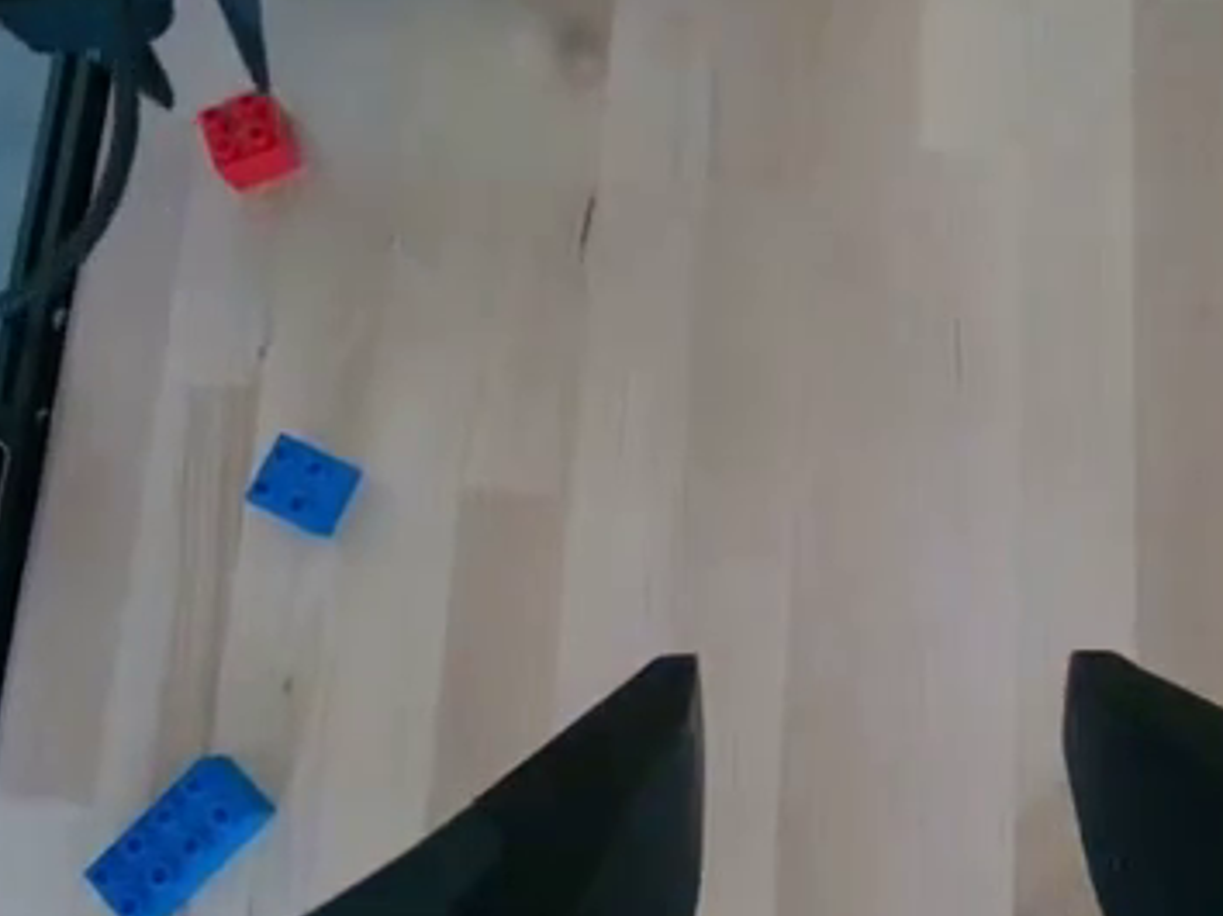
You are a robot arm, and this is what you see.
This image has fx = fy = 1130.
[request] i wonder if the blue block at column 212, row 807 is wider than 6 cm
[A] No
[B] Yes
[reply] A
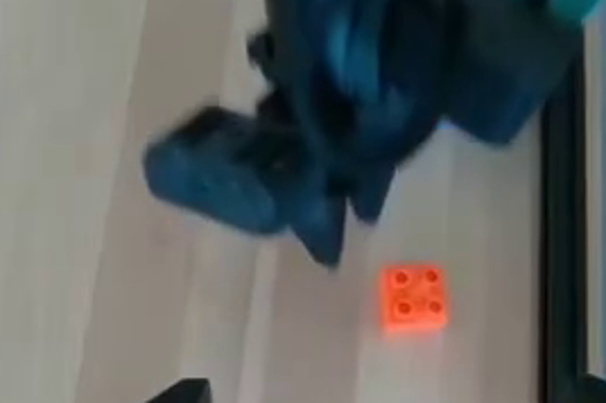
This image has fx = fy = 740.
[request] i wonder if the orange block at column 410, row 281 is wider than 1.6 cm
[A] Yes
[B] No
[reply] A
